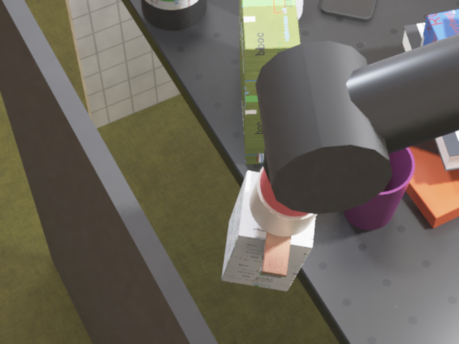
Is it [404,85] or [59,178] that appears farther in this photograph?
[59,178]

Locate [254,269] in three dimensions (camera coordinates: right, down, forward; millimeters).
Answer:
(25, 98, 1058)

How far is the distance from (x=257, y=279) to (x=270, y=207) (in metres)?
0.172

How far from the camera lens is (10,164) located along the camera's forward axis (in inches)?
80.34

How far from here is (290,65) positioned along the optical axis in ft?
2.657

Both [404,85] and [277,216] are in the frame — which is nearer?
[404,85]

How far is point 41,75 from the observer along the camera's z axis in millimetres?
1036

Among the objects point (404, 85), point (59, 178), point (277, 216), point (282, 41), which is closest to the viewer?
point (404, 85)

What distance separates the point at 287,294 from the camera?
1.873 m

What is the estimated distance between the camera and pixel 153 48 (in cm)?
141.9

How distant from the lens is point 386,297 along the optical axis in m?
1.178

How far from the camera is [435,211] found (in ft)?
3.980

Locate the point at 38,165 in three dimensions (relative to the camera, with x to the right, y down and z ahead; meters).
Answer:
(-0.258, -0.009, 1.435)

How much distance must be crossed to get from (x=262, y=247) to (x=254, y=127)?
0.247 meters

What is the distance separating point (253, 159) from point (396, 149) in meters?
0.474

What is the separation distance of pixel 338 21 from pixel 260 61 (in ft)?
1.044

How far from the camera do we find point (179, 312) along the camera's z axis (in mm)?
881

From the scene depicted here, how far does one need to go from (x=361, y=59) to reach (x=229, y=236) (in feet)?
1.056

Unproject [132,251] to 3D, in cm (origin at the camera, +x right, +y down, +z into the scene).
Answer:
(-8.7, 7.2, 95.5)

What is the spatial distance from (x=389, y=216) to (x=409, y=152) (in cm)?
8.3

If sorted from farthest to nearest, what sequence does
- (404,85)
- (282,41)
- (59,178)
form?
(59,178)
(282,41)
(404,85)

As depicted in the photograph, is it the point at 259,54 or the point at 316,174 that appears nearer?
the point at 316,174

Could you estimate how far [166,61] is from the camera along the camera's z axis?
54.32 inches
